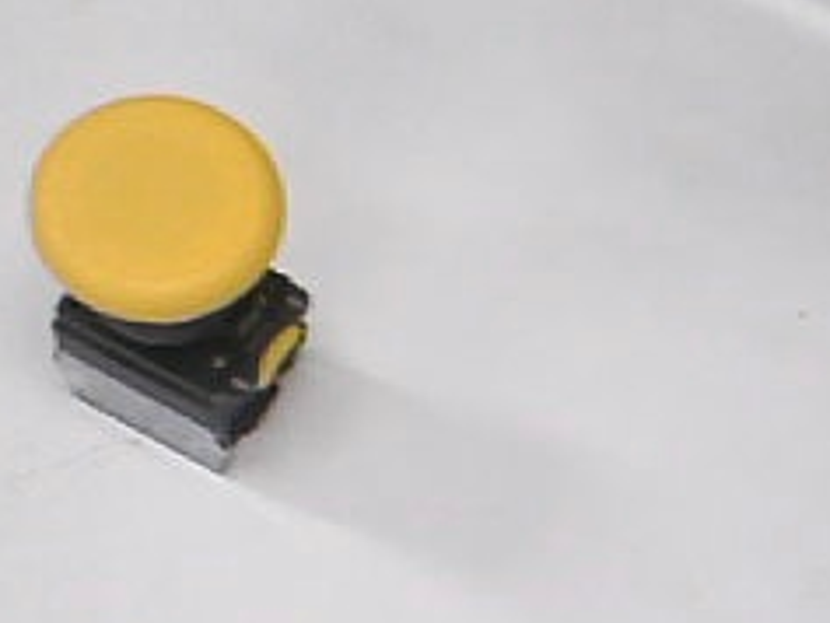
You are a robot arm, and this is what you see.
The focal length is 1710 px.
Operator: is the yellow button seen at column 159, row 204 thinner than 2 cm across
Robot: No.
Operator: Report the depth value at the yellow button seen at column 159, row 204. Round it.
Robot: 26 cm.
